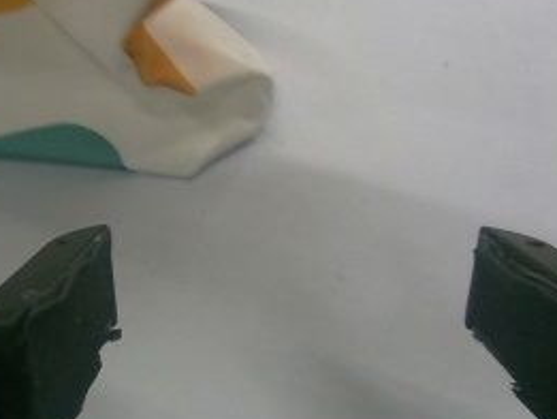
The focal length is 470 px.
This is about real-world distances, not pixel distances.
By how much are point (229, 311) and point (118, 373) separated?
4.0 cm

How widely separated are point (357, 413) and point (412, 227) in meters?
0.071

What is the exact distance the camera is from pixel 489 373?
5.77 inches

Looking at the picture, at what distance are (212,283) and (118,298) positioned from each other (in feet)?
0.107

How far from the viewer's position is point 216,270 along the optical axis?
0.536 feet

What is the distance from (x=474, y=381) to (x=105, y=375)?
11.4 cm

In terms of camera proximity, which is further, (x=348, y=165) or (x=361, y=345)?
(x=348, y=165)

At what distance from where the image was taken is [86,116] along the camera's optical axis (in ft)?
0.588

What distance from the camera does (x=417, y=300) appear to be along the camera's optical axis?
0.159 m

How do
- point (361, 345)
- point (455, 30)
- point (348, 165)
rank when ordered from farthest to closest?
1. point (455, 30)
2. point (348, 165)
3. point (361, 345)

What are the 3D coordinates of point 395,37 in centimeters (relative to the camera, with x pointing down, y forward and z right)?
(-8.9, 24.9, 6.1)

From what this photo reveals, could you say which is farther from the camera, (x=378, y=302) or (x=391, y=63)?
(x=391, y=63)

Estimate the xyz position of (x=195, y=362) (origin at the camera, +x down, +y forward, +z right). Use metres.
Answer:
(0.049, 0.144, -0.027)

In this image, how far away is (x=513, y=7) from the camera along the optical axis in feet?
0.879

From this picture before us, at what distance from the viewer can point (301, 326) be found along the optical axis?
0.500 feet

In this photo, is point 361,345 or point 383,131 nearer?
point 361,345

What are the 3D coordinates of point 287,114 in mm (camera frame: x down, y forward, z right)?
(-42, 211, 3)

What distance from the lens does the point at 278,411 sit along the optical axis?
13.6 centimetres

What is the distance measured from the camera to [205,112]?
0.188 m

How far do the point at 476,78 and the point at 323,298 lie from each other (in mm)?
141

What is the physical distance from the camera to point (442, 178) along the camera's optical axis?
0.191m

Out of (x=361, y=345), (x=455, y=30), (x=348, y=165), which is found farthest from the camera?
(x=455, y=30)
